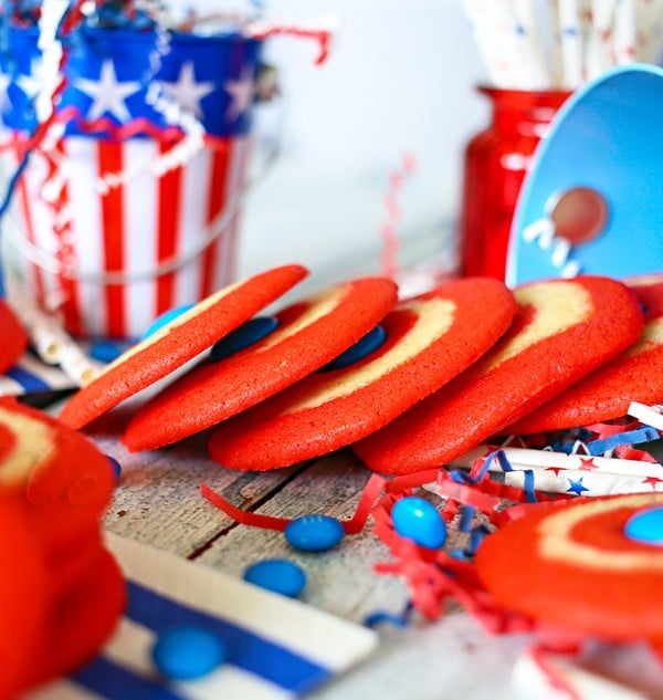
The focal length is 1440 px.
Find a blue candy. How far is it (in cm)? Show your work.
Position in the image: (188, 653)
Edges: (151, 655), (225, 649)
Size in pixels = √((225 - 151)² + (655 - 649)²) = 74 px
Actual size ≈ 1.5 cm
Depth = focal length · actual size / size in pixels = 1440 · 1.5 / 74 = 29.2 cm
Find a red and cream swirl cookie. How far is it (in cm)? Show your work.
Position in the image: (370, 379)
Edges: (227, 466), (512, 295)
Size in pixels = √((512 - 227)² + (466 - 295)²) = 332 px
Actual size ≈ 8.5 cm
Depth = focal length · actual size / size in pixels = 1440 · 8.5 / 332 = 36.9 cm
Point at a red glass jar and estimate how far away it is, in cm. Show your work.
Position in the image: (501, 175)
Edges: (470, 274), (525, 91)
Size in pixels = √((525 - 470)² + (274 - 91)²) = 191 px
Actual size ≈ 6.8 cm
Depth = focal length · actual size / size in pixels = 1440 · 6.8 / 191 = 51.3 cm
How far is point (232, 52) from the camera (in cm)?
45.7
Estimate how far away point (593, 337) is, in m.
0.37
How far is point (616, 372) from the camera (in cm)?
38.2
